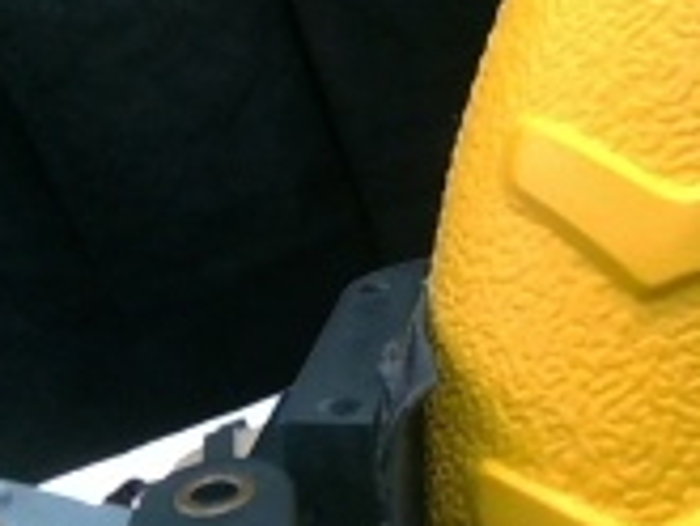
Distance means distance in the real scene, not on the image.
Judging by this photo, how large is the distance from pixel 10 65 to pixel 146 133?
0.173 meters

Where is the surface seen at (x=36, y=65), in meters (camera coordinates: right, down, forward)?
(-0.375, -0.243, 1.243)

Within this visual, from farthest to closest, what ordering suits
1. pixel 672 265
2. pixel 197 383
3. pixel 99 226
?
pixel 197 383, pixel 99 226, pixel 672 265

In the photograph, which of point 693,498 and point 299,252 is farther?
point 299,252

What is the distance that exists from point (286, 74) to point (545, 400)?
1281 millimetres

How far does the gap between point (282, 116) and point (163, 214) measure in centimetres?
21.2

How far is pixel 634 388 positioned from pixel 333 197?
4.417ft

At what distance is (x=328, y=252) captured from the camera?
4.735ft

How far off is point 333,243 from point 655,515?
1374mm

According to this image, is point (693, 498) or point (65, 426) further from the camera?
point (65, 426)

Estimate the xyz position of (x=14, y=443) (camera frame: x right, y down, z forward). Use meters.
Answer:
(-0.488, 0.272, 1.505)

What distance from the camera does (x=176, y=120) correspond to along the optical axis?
130.5 cm

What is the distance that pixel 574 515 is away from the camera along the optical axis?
0.066 m

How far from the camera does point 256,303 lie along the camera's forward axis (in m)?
1.445

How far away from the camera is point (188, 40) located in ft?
4.162

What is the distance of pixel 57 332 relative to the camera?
1414 mm

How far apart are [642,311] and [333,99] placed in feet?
4.280

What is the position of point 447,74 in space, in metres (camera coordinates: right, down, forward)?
(0.147, -0.276, 1.358)

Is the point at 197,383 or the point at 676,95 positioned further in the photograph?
the point at 197,383

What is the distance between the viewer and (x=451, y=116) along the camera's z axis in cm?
138.9

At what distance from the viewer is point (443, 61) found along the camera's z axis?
1349 millimetres

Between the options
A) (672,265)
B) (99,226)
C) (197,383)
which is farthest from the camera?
(197,383)

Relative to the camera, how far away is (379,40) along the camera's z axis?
132.0 centimetres
